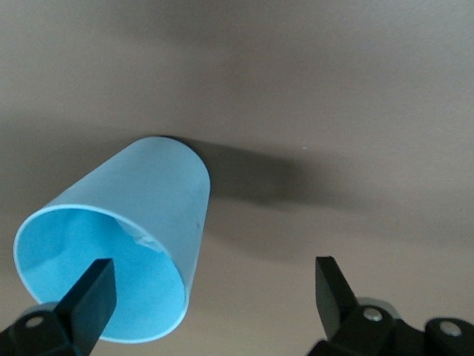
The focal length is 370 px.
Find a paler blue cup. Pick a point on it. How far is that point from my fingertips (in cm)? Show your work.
Where the fingertips would meet: pixel (216, 264), depth: about 16.4 cm
Paler blue cup: pixel (136, 210), depth: about 14.4 cm
Forward = object depth - fingertip depth = 14.4 - 16.4 = -2.0 cm
Right of the fingertips: about -3.0 cm
Down from the fingertips: about -2.8 cm
Total distance = sqrt(forward^2 + right^2 + down^2) = sqrt((-2.0)^2 + (-3.0)^2 + (-2.8)^2) = 4.6 cm
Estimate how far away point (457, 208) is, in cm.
20.1
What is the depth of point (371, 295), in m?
0.238
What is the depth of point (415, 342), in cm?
10.0
